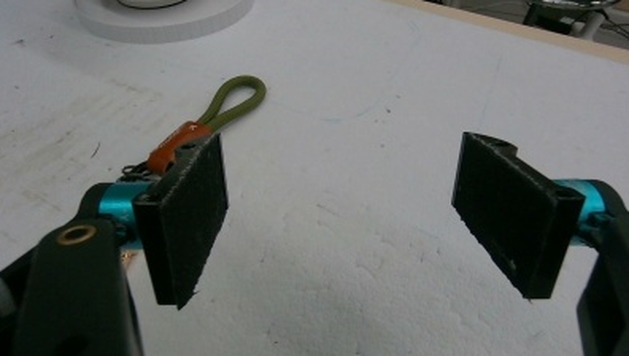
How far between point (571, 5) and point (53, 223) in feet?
3.328

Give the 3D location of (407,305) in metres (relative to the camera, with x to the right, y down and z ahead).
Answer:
(0.041, 0.056, 0.153)

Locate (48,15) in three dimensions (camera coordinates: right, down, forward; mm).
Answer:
(-253, -155, 323)

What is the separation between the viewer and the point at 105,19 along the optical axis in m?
0.293

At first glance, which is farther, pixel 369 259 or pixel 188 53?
pixel 188 53

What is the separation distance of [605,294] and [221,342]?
0.129 metres

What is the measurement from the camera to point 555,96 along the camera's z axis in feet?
0.841

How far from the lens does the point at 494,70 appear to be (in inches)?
10.88

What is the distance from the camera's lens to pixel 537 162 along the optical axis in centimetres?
21.1

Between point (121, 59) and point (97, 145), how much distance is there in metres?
0.101

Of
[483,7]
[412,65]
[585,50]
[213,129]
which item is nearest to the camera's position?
[213,129]

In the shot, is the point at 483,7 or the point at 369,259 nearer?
the point at 369,259

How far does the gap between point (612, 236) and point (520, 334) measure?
9.9cm

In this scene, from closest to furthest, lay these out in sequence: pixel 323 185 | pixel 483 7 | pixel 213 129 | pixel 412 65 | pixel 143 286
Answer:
pixel 143 286, pixel 323 185, pixel 213 129, pixel 412 65, pixel 483 7

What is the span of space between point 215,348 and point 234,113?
142 millimetres

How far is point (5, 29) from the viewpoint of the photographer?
0.303m

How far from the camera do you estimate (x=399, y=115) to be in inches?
9.34

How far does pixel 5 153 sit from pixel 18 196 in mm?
41

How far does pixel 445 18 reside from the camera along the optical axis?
1.093 feet

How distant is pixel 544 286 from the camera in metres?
0.079

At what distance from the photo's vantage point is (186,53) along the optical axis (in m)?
0.284

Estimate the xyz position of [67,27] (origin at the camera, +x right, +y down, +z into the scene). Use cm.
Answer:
(-22.4, -13.7, 30.8)

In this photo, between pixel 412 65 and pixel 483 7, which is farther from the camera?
pixel 483 7
